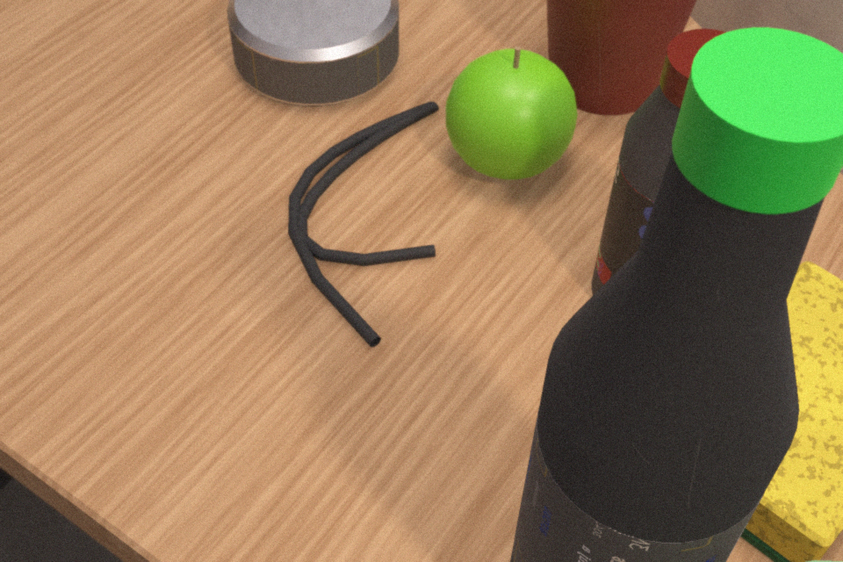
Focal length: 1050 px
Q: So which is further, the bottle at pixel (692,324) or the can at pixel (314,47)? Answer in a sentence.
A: Of the pair the bottle at pixel (692,324) and the can at pixel (314,47), the one farther out is the can.
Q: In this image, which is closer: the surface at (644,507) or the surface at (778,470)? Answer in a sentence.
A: Looking at the surface at (644,507) and the surface at (778,470), what sits nearer the lens is the surface at (644,507).
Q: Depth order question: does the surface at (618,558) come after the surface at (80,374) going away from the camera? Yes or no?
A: no
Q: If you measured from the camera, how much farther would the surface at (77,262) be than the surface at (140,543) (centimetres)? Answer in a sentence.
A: Subtracting the depth of the surface at (140,543) from that of the surface at (77,262) gives 8.1 centimeters.
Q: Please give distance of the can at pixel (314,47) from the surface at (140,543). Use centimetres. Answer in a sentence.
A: Measured point to point, the can at pixel (314,47) and the surface at (140,543) are 24.1 centimeters apart.
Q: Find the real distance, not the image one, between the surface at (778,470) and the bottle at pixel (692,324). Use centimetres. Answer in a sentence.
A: The Euclidean distance from the surface at (778,470) to the bottle at pixel (692,324) measures 17.6 centimeters.
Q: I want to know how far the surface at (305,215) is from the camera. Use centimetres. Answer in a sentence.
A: The camera is separated from the surface at (305,215) by 46.5 centimeters.
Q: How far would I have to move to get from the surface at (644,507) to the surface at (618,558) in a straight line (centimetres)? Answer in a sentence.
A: A straight line from the surface at (644,507) to the surface at (618,558) would be 2.8 centimeters long.
